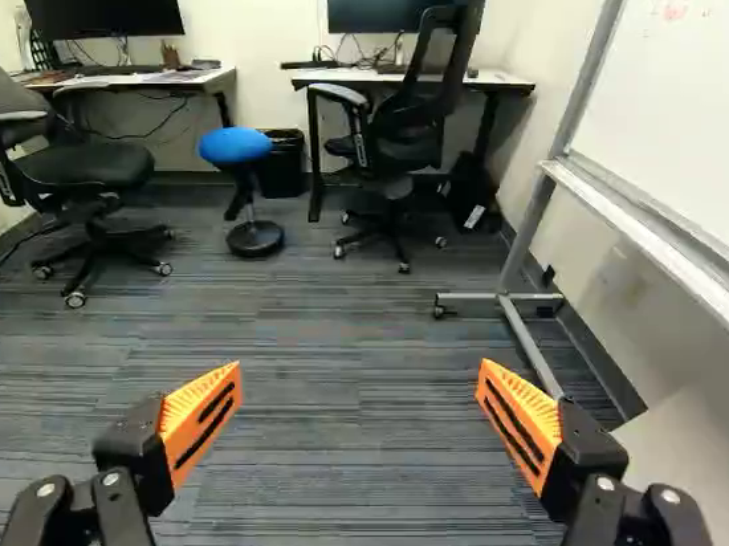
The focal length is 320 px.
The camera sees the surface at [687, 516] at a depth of 0.3 ft.
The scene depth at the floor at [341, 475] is 2.9 ft.
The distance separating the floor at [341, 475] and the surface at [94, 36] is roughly 8.5 ft.
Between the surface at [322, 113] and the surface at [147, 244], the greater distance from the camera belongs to the surface at [322, 113].
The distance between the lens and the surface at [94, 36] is 5.9 ft.
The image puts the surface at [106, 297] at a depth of 4.7 ft.
